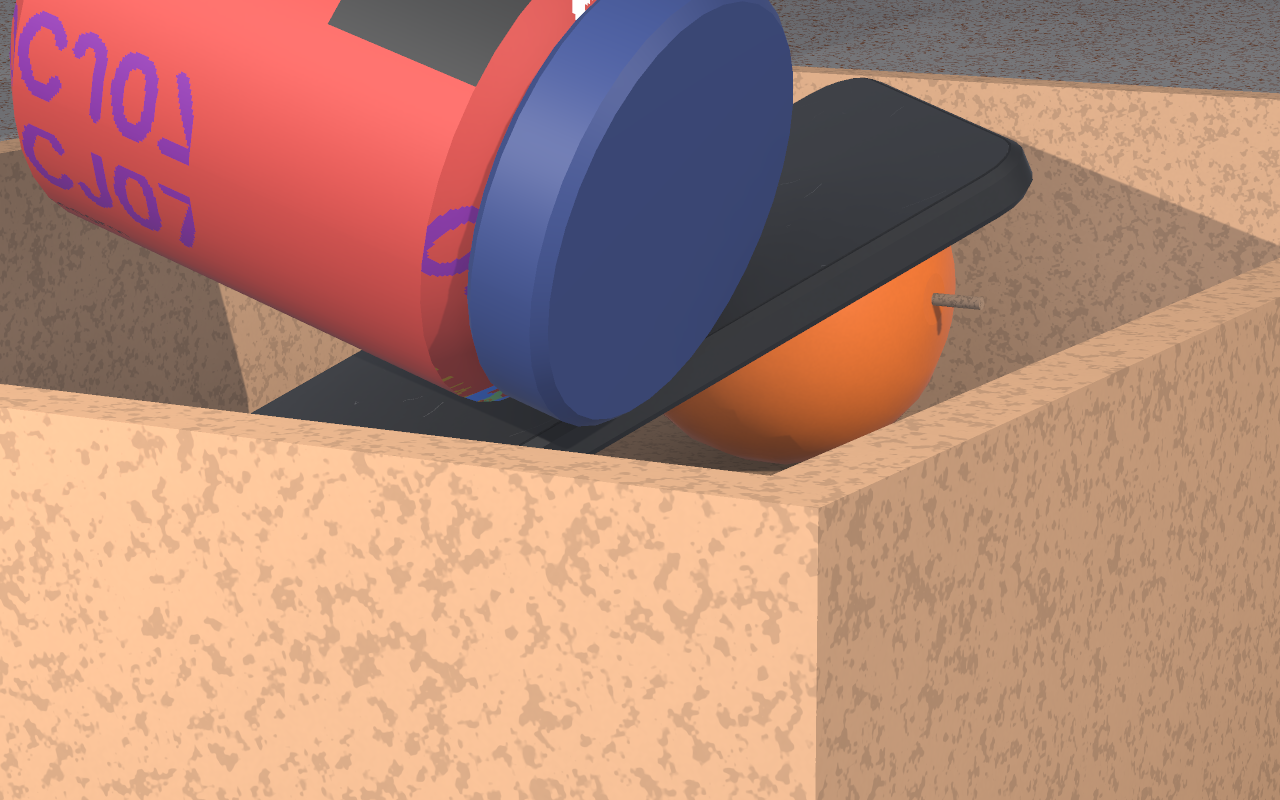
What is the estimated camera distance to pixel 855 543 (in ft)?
1.17

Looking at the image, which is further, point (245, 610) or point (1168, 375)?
point (1168, 375)

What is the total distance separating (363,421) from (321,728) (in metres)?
0.22

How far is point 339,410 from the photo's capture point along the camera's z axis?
61.2 cm

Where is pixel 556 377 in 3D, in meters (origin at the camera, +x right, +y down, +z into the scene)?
(-0.013, -0.003, 0.530)

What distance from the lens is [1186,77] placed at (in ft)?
4.71

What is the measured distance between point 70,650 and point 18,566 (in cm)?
1.2

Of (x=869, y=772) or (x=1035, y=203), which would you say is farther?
(x=1035, y=203)

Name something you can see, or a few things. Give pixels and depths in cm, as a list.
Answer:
- jar (431, 170): 51.6 cm

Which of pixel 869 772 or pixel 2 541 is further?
pixel 2 541

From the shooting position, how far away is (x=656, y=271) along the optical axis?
54.6 centimetres

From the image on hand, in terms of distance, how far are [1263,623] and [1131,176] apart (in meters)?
0.25

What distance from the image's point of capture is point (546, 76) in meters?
0.52

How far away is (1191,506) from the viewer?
446 mm

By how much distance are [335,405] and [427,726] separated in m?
0.24

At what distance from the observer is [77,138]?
0.55 metres

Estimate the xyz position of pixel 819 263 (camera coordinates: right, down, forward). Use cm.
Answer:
(3.0, -2.3, 58.1)

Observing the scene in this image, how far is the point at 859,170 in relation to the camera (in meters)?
0.61
